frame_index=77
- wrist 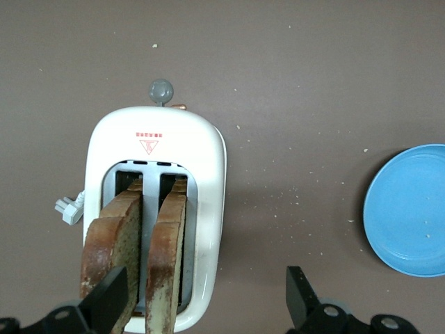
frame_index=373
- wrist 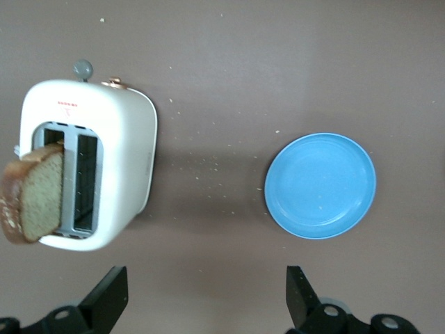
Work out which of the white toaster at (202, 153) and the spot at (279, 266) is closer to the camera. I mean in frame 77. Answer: the white toaster at (202, 153)
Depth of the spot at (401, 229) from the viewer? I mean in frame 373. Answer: 52 cm
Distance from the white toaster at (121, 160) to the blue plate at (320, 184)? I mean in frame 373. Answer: 35 cm
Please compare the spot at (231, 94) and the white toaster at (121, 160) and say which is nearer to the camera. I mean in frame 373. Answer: the white toaster at (121, 160)
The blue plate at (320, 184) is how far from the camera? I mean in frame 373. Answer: 50 cm
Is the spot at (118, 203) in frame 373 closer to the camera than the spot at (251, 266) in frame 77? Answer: yes
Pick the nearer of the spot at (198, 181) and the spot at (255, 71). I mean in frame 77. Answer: the spot at (198, 181)
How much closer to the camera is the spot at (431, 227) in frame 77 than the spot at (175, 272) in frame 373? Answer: 14 cm
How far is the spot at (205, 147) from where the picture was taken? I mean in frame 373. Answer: 49 cm
